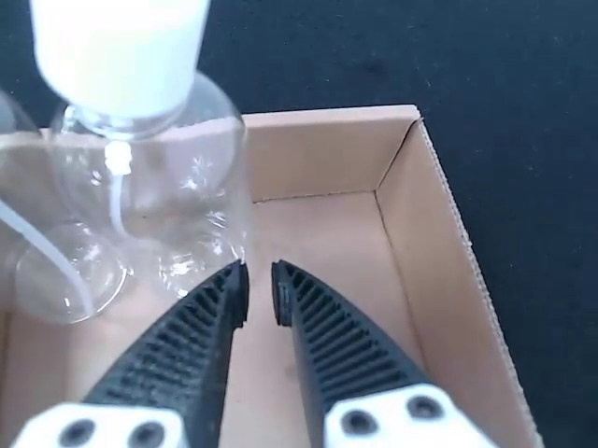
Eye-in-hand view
1. Estimate how far from the lens the spot at x=389, y=252 is.
a: 190 mm
b: 296 mm
a
2. For the spot at x=577, y=194 and the spot at x=257, y=426, whose distance to the camera is larger?
a: the spot at x=257, y=426
b: the spot at x=577, y=194
b
3. Checking: how far is the spot at x=585, y=398 from the spot at x=521, y=161?
a: 166 mm
b: 110 mm
b
4. I'd like the distance from the camera to the spot at x=521, y=161.
a: 107 mm
b: 213 mm
b
5. If I drew a straight line from the spot at x=306, y=317 to the spot at x=389, y=252, how long would it be?
a: 96 mm
b: 29 mm
c: 52 mm
a
